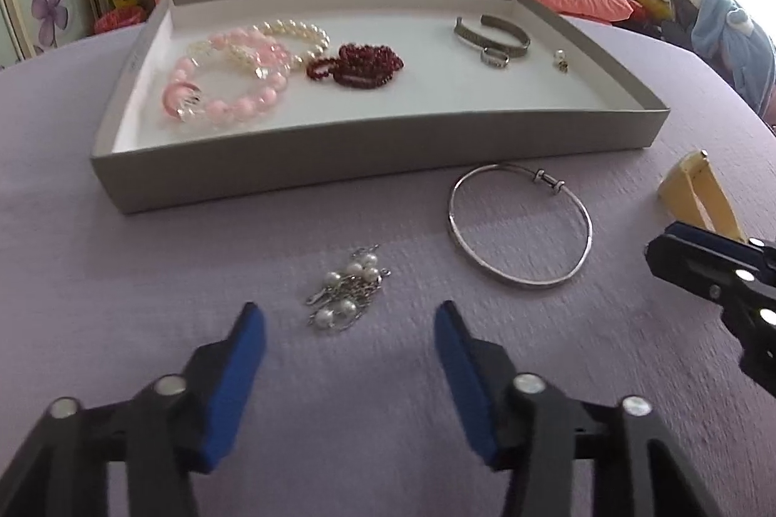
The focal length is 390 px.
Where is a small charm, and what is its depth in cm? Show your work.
Pixel: (340, 304)
Edge pixels: (326, 273), (369, 304)
Apparent size = sqrt((369 - 326)**2 + (304 - 273)**2) = 53 px
Real size ~ 1.9 cm
Distance from the camera = focal length * real size / apparent size = 390 * 1.9 / 53 = 14.0 cm
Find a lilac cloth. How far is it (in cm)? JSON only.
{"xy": [368, 482], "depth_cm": 9.5}
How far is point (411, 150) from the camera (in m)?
0.161
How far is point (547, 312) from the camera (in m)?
0.133
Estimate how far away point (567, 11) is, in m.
0.979
